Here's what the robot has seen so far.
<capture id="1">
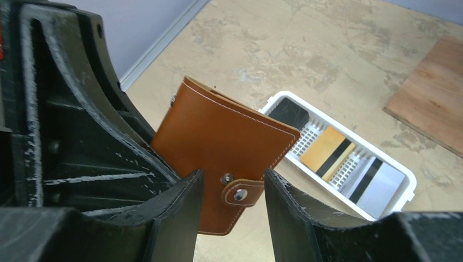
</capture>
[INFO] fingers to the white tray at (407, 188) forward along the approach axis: 10.4 cm
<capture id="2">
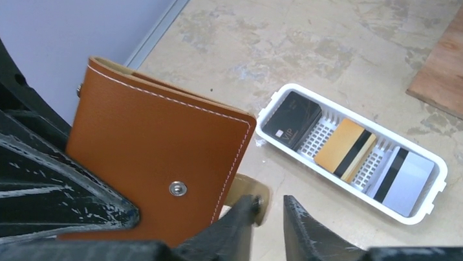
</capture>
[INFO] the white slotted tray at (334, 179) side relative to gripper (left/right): Right
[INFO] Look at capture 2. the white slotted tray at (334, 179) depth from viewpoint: 39.4 cm
